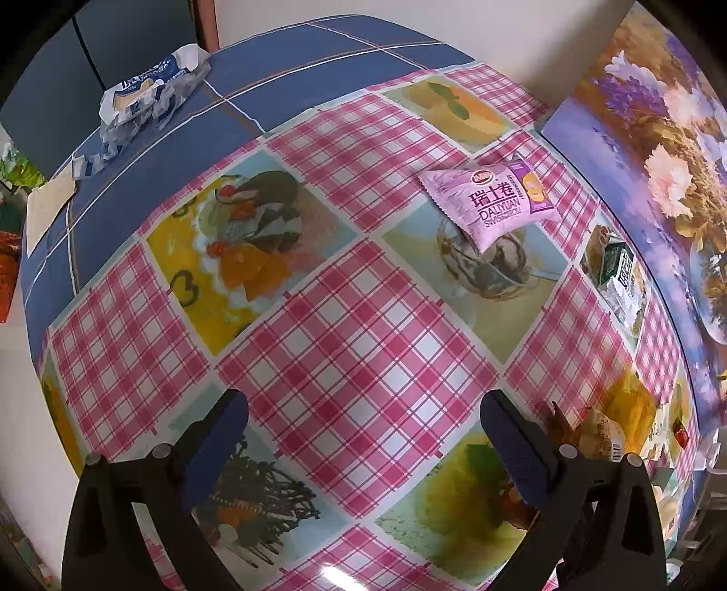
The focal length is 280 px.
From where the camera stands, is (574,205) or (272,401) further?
(574,205)

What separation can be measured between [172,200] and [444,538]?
12.20 inches

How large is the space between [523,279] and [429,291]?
77 millimetres

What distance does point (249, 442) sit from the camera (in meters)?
0.14

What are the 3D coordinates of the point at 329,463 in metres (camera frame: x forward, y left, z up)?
(0.137, 0.018, -0.084)

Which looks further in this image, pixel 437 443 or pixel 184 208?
pixel 184 208

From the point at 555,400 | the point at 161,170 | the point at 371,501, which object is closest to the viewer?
the point at 371,501

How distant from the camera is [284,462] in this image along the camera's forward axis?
135mm

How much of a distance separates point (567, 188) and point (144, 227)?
0.39m

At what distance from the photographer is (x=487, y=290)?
17.2cm

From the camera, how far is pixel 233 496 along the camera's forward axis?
0.12 metres

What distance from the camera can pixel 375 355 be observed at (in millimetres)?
155

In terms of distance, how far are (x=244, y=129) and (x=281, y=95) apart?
62 mm

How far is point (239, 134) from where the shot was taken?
0.19 meters

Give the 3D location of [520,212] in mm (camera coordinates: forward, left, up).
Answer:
(156, -105, 66)

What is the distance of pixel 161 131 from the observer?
191 millimetres

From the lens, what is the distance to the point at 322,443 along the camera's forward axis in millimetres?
140

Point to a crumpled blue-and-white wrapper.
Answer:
[145, 91]

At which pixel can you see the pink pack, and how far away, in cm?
[491,200], 15.1 cm
